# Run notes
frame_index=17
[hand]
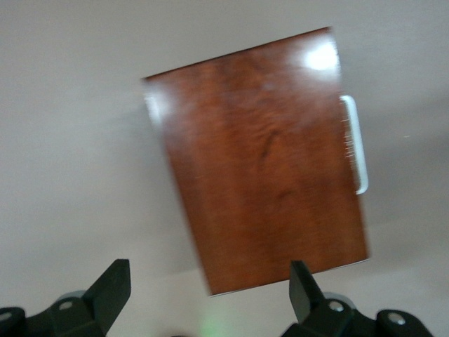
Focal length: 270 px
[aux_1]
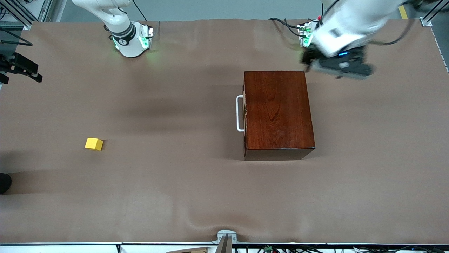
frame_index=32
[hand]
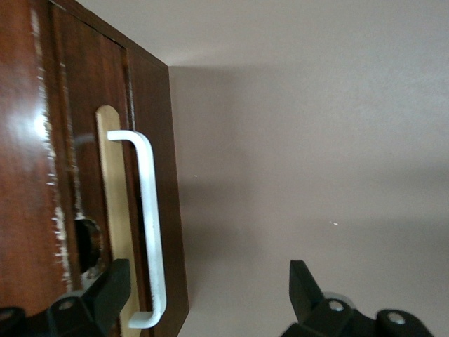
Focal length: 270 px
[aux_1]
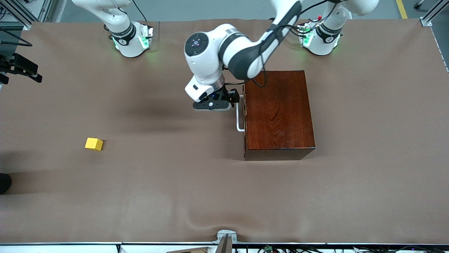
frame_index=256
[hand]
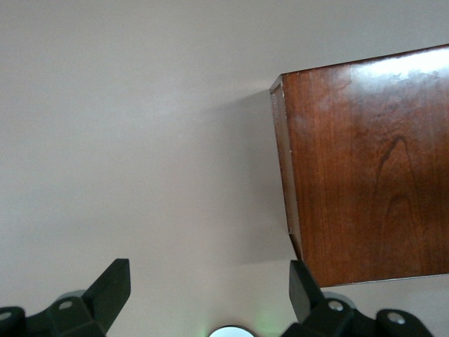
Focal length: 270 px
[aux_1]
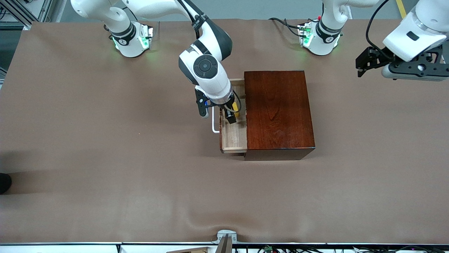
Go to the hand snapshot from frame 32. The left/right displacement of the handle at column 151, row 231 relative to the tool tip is 4.9 cm to the left.
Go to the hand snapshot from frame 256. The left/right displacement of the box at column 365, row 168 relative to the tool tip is 21.5 cm to the right.
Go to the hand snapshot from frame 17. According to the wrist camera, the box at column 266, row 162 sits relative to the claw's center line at 5.5 cm up.
